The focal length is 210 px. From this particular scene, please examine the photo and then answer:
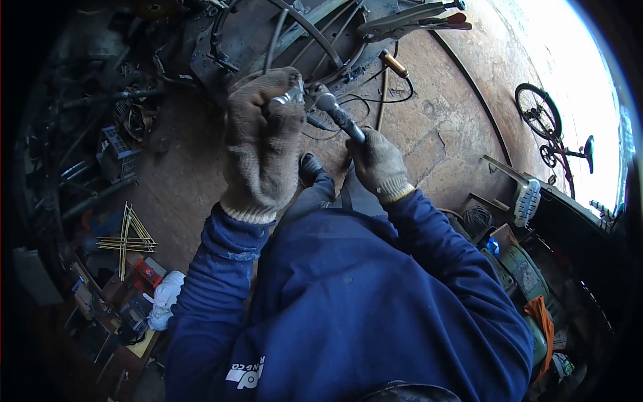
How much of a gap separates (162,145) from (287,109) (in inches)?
56.57

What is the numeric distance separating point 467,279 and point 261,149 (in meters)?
0.31

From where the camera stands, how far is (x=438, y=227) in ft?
1.06

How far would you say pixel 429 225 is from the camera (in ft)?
1.06

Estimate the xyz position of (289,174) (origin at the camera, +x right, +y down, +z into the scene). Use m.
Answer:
(-0.030, -0.026, 0.164)

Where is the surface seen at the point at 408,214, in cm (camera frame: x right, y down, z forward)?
(14.0, 1.2, 33.0)

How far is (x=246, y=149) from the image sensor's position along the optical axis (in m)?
0.15

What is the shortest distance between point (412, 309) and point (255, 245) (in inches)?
7.23

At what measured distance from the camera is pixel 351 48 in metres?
0.25

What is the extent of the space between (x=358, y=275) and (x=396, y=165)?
0.20m

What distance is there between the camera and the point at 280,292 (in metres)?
0.24

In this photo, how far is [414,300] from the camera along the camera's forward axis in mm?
191

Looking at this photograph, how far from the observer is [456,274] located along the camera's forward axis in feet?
0.86

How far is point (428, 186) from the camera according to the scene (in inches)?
47.48

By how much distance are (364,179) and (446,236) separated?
0.17 m

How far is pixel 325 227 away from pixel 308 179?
865 mm

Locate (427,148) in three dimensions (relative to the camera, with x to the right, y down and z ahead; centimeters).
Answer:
(61.9, -35.8, 111.9)

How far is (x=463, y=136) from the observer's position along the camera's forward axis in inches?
41.37
